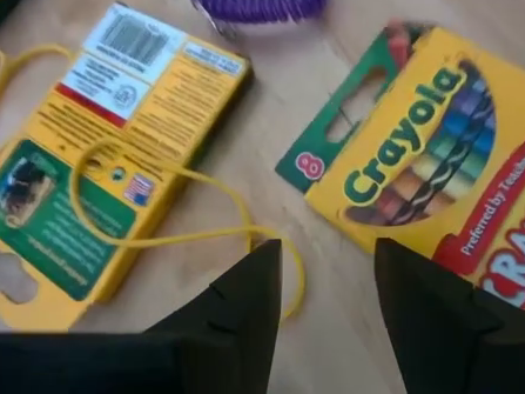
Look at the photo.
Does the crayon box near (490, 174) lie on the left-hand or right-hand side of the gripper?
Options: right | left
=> right
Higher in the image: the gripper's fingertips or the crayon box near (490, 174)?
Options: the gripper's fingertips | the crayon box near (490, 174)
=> the crayon box near (490, 174)
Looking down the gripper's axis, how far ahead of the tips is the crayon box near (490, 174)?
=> 0.6 centimeters
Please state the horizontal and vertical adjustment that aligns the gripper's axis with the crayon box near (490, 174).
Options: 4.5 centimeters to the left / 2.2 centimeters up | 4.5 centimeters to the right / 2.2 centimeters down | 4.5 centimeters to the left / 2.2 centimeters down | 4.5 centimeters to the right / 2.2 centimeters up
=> 4.5 centimeters to the right / 2.2 centimeters up
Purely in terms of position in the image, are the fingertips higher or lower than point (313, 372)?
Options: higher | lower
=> higher
